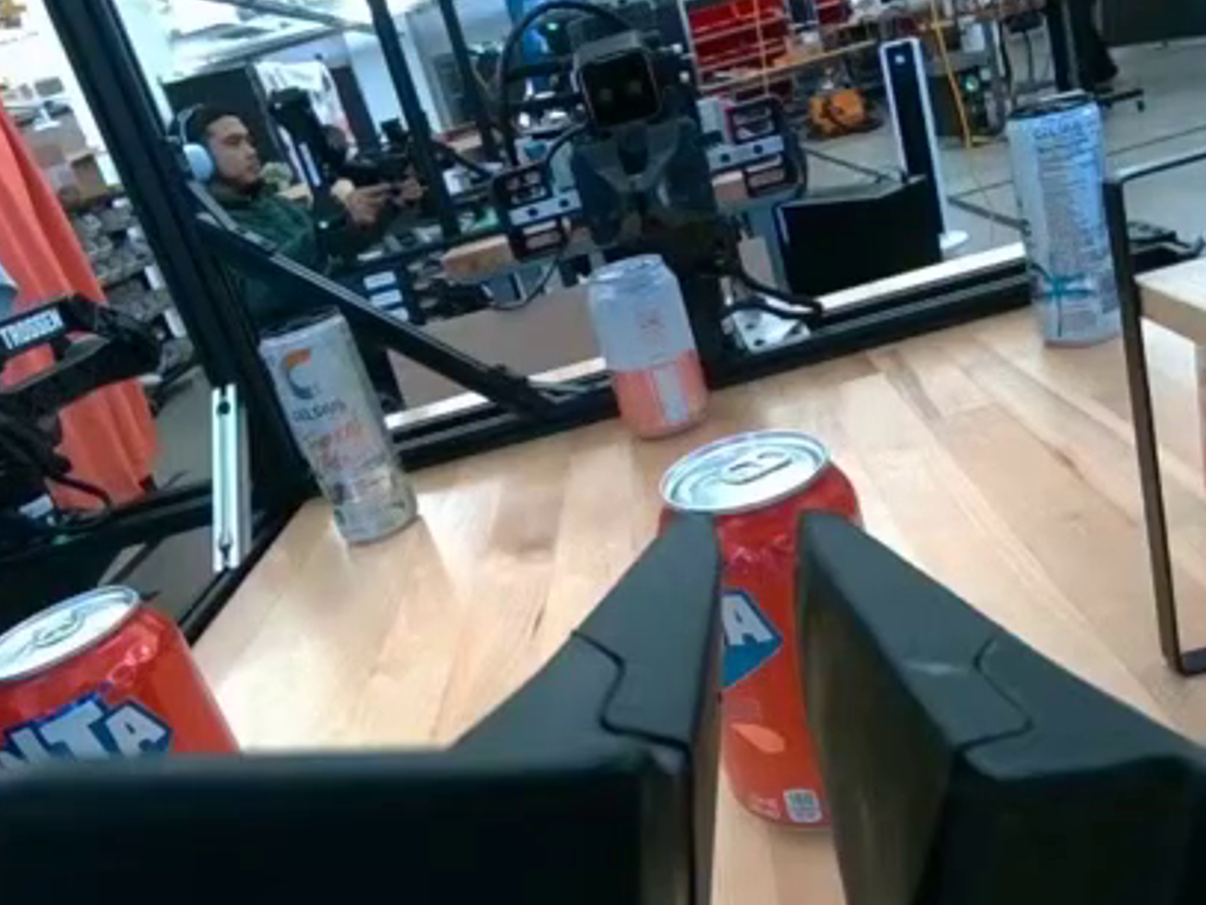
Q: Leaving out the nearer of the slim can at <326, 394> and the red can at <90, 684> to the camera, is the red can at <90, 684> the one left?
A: no
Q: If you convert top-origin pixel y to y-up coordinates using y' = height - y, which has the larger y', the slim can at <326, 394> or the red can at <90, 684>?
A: the slim can
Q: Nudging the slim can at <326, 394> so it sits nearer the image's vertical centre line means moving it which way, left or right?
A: right
